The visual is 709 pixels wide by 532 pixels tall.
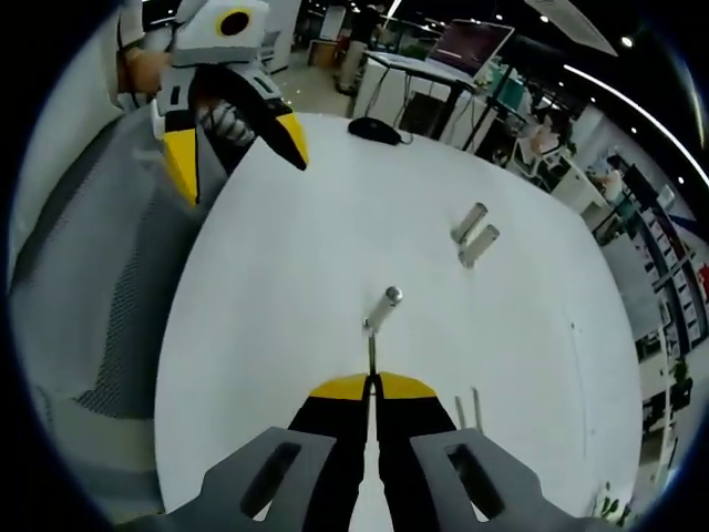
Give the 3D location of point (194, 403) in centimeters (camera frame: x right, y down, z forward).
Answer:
(-14.3, 11.1, 13.3)

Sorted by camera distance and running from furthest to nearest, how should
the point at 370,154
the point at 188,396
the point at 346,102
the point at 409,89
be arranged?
1. the point at 346,102
2. the point at 409,89
3. the point at 370,154
4. the point at 188,396

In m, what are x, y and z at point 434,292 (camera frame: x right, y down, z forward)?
(0.077, 0.024, 0.256)

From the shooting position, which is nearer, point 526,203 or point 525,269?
point 525,269

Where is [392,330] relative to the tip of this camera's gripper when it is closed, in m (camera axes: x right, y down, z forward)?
(0.021, -0.005, 0.093)

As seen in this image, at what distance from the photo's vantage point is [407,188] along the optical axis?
0.35 m

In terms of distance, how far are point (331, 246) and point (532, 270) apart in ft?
1.10

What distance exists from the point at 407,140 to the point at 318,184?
0.920 ft

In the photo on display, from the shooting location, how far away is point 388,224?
295mm

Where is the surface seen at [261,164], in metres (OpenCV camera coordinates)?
(-0.158, -0.161, 0.305)

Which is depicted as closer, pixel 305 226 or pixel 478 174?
pixel 305 226

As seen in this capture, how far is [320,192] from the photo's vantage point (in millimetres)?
298

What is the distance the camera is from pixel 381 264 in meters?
0.26

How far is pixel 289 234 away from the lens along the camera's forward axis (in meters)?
0.25

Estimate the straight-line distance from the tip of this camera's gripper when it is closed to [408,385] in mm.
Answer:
38

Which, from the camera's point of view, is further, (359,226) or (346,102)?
(346,102)

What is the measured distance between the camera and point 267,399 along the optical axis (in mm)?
157

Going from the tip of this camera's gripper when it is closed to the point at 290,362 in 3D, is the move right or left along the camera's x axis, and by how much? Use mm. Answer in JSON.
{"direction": "left", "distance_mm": 67}

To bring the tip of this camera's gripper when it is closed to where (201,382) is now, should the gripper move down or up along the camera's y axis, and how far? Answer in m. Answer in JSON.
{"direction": "down", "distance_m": 0.032}

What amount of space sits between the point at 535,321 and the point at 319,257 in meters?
0.31

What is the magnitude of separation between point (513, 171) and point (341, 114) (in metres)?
1.91

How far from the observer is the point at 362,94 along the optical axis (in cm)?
156.7

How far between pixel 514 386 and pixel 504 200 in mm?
395

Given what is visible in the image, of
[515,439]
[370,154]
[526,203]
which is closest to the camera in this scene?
[515,439]

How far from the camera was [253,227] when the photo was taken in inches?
9.49

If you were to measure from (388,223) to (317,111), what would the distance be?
2574 millimetres

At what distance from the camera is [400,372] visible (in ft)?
0.65
